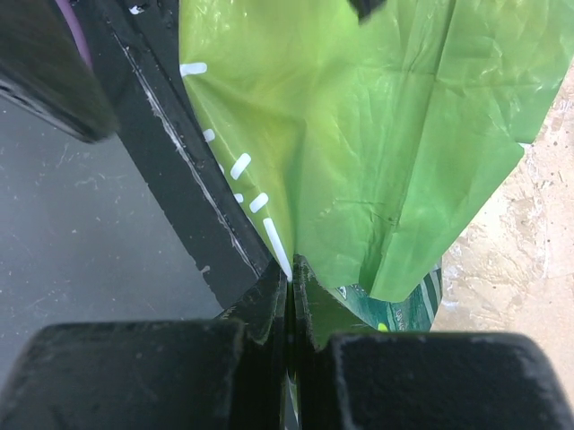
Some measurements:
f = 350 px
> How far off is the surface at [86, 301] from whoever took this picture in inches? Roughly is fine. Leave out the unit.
15
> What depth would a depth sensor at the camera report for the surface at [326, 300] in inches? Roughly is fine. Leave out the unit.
4
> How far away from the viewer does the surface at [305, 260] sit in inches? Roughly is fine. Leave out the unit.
5
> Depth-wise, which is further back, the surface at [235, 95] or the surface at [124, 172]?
surface at [124, 172]
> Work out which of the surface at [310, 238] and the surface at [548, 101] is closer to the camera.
surface at [548, 101]
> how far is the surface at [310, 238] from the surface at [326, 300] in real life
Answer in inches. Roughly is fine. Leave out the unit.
2
